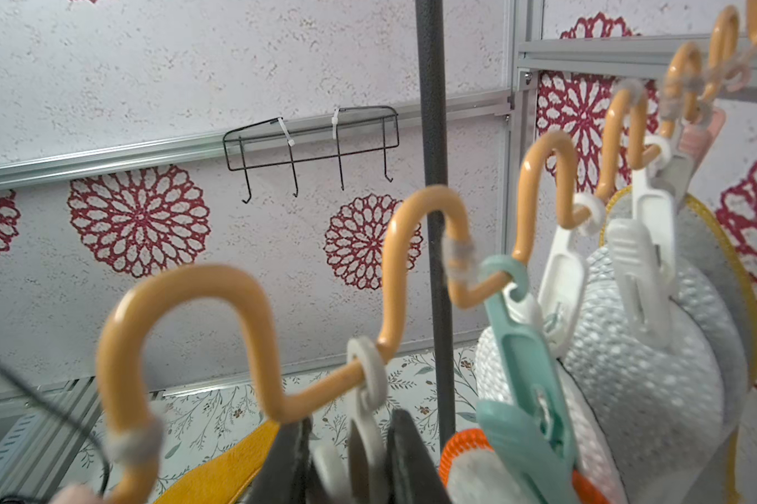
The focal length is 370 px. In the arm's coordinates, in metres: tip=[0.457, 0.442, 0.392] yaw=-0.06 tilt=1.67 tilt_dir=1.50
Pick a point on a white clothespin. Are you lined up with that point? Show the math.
White clothespin: at (363, 449)
Going straight down, the gripper lands at: (349, 433)
Error right in the picture ≈ 0.004 m
Error up in the picture ≈ -0.010 m
Picture right, in the arm's axes = (cos(yaw), sin(yaw)) = (cos(-0.06), sin(-0.06)) = (0.998, -0.060)
Picture up, in the arm's axes = (-sin(yaw), cos(yaw)) = (0.060, 0.998)
Move = error right * picture right + error up * picture up = 0.004 * (0.998, -0.060) + (-0.010) * (0.060, 0.998) = (0.003, -0.010) m
New position = tip + move = (0.457, 0.442) + (0.003, -0.010) = (0.460, 0.432) m
Length of the move = sqrt(0.003^2 + (-0.010)^2) = 0.010 m
Lined up (within 0.02 m)? 0.010 < 0.02, so yes
